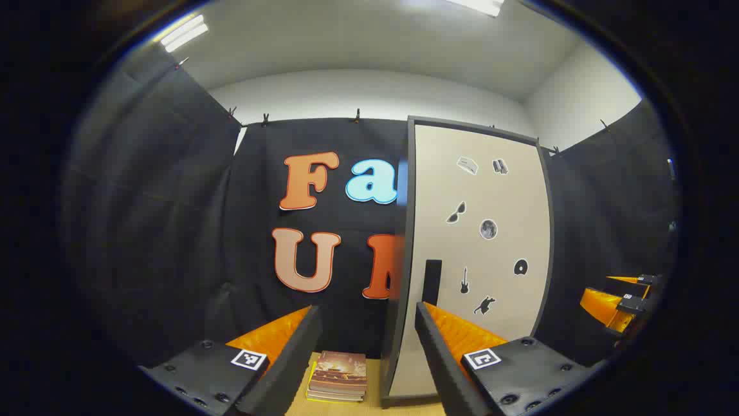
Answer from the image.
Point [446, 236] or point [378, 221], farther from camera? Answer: point [378, 221]
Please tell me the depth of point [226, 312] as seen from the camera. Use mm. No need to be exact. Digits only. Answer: 696
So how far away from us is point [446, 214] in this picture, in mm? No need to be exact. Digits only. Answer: 423
